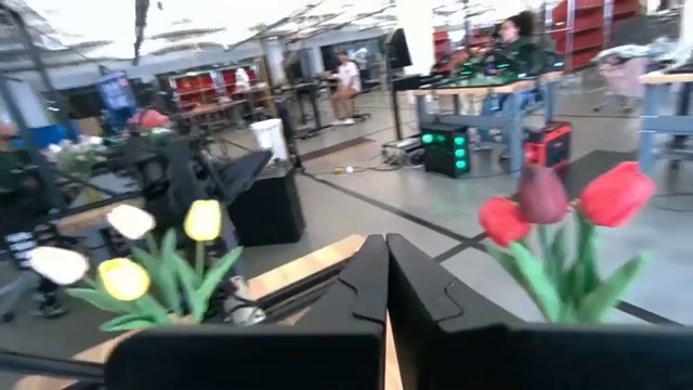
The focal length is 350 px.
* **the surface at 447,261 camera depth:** 2.2 m.
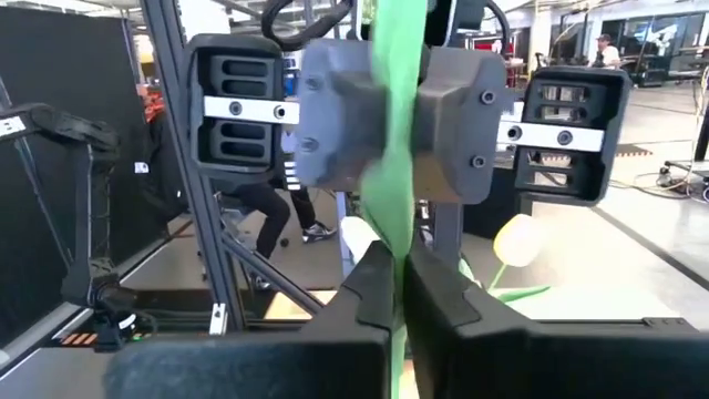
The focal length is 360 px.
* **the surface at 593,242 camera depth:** 2.5 m.
